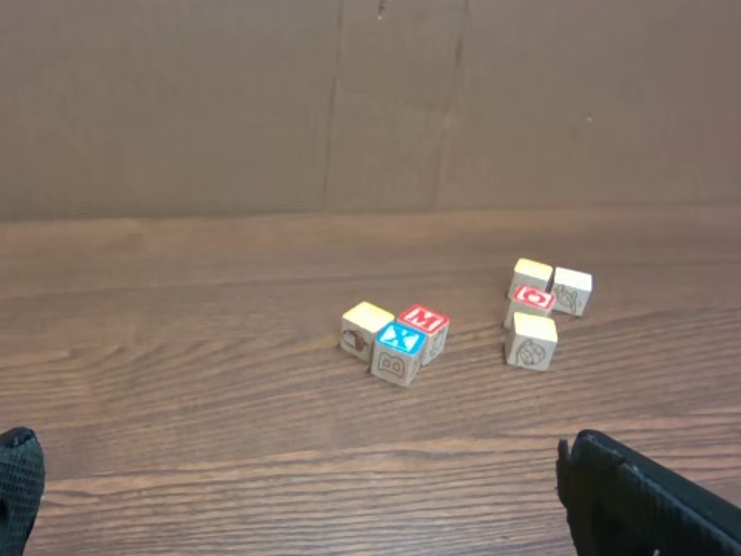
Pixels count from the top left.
In this image, how far are the gripper's fingertips from the pale block seen at x=533, y=339 (meters)? Number only.
0.326

